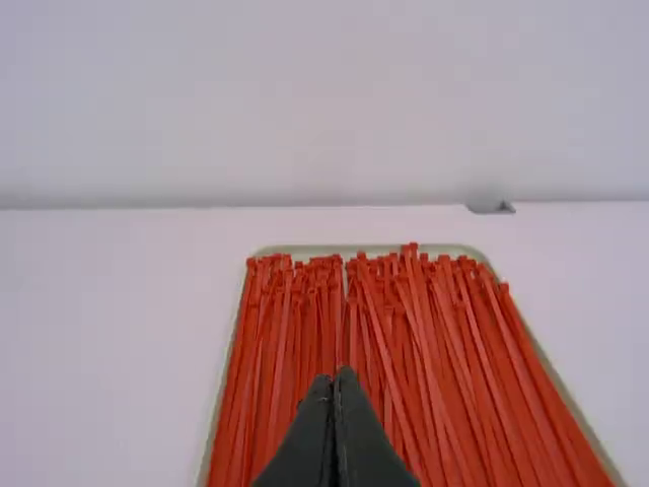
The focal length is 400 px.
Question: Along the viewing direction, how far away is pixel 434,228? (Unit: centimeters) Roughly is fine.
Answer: 51

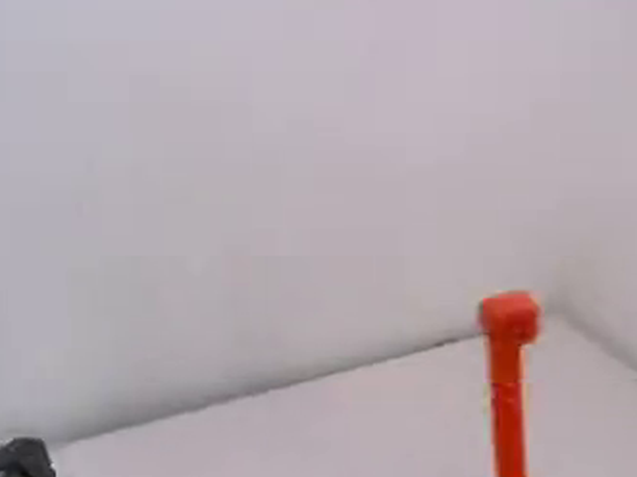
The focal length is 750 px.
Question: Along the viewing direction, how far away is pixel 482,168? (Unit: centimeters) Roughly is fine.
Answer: 77

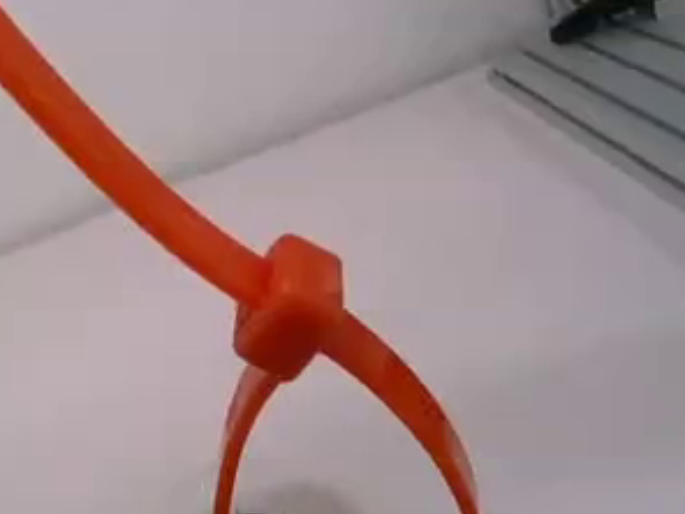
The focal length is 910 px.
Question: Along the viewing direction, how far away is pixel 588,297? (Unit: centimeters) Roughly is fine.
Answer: 57

